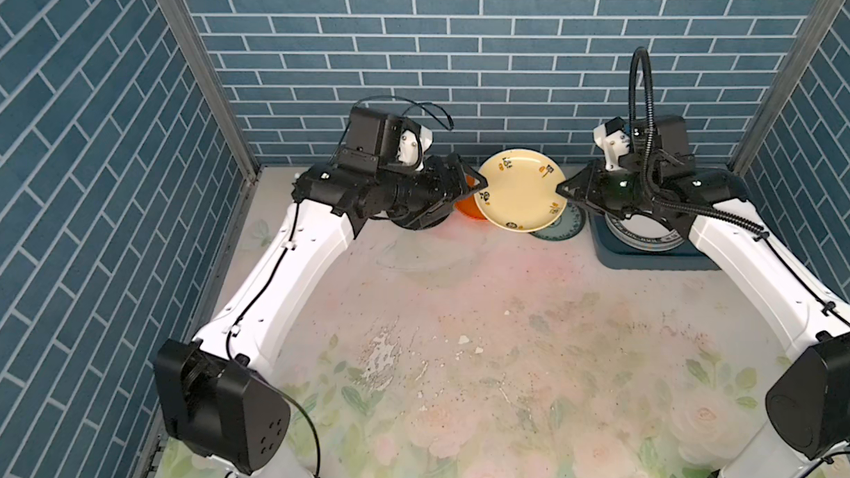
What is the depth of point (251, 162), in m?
1.259
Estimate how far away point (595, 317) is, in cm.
98.9
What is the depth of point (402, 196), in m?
0.667
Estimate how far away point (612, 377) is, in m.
0.911
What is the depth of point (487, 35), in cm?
100.8
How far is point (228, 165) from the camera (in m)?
1.205
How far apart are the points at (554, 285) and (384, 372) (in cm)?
37.3
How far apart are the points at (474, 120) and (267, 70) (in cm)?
46.1
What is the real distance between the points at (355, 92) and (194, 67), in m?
0.323
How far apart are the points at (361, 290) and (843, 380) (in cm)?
80.2
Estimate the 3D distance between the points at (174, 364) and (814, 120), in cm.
112.8
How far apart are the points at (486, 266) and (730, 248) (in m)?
0.583
